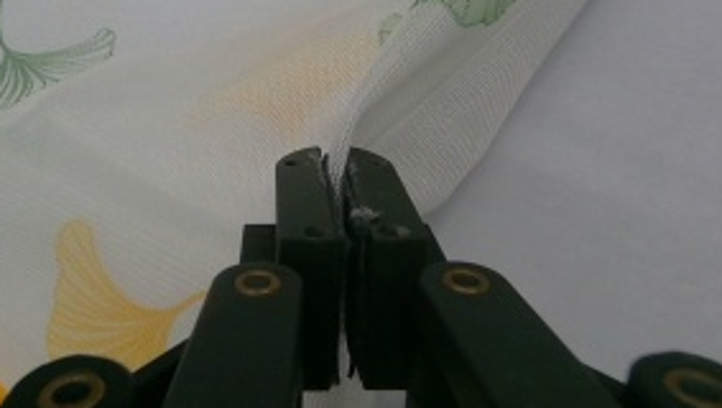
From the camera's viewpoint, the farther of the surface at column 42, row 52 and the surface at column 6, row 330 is the surface at column 42, row 52.
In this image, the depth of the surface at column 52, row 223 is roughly 0.152 meters.
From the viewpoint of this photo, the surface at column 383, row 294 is 0.078 meters away.
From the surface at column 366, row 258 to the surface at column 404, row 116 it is 0.069 meters.
